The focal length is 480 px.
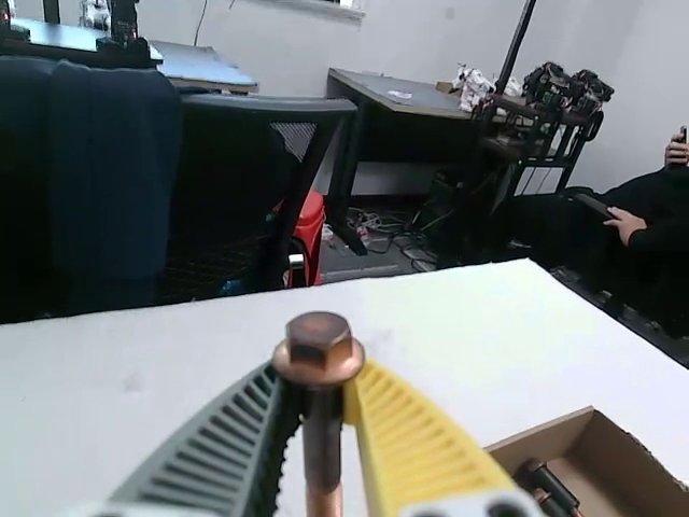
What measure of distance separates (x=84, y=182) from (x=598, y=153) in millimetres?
2544

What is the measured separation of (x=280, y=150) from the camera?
796mm

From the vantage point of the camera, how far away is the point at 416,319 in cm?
58.8

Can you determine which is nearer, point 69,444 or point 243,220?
point 69,444

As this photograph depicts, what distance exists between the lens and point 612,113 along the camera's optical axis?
2.429m

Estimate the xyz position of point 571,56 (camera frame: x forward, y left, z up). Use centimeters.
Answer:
(258.9, -119.4, 108.6)

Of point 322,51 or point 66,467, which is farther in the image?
point 322,51

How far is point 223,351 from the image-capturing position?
18.48 inches

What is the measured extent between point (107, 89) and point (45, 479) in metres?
0.409

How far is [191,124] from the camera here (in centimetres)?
65.1

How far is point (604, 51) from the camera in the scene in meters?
2.433

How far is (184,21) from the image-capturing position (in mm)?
2171

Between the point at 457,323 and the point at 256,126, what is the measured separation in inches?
16.16

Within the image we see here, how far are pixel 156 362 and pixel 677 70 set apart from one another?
8.281ft

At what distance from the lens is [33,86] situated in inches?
21.09

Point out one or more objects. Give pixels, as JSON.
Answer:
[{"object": "bolt", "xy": [317, 350]}]

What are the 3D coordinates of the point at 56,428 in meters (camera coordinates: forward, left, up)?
(0.367, 0.219, -0.126)

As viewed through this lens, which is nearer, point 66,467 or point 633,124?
point 66,467
